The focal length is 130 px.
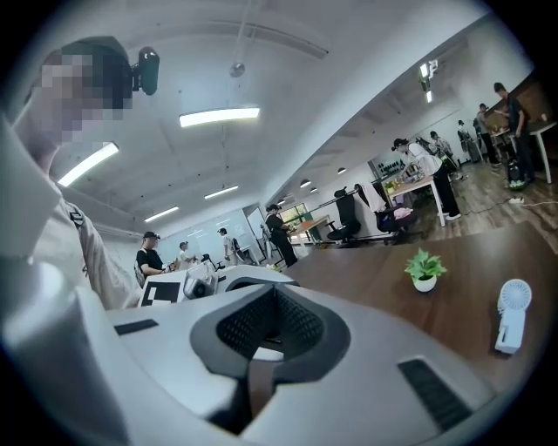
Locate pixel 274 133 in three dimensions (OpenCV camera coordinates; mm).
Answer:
(-79, -2483, 3410)

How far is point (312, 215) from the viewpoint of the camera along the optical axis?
11.286ft

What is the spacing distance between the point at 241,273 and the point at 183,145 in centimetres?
375.7

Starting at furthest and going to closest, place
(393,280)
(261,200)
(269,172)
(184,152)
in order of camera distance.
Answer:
(261,200)
(269,172)
(184,152)
(393,280)

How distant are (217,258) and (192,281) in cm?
512.9

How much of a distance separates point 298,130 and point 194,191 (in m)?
4.43

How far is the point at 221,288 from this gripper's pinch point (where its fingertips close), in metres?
0.10

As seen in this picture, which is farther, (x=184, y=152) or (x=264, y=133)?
(x=264, y=133)

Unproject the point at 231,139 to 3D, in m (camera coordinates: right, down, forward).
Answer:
(-1.262, -2.221, 3.230)

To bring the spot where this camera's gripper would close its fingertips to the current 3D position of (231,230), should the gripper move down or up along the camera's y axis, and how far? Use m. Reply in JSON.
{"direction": "down", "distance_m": 0.374}

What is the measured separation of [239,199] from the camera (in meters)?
5.47

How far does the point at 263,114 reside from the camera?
277.0cm

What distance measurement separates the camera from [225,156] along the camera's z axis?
3.80 metres

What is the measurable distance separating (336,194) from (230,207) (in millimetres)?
4155

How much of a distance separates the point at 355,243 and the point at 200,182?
205.17 inches

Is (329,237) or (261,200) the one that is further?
(261,200)

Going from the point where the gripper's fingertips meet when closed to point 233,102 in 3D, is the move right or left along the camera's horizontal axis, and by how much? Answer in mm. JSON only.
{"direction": "left", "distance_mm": 881}

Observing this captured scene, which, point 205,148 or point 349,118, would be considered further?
point 205,148

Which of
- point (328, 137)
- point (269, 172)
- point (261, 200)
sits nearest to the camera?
point (328, 137)

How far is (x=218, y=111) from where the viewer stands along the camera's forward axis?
1443mm

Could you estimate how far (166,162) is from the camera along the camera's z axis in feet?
8.90

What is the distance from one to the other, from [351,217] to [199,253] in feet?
16.38

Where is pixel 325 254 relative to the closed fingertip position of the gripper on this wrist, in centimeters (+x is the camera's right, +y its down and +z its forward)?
(33.6, 18.5, 73.7)

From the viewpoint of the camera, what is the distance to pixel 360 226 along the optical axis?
2117 millimetres

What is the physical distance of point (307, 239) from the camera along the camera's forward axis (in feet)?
14.74

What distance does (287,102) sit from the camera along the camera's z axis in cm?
251.2

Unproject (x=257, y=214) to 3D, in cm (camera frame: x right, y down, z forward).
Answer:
(-55.8, -14.1, 376.6)
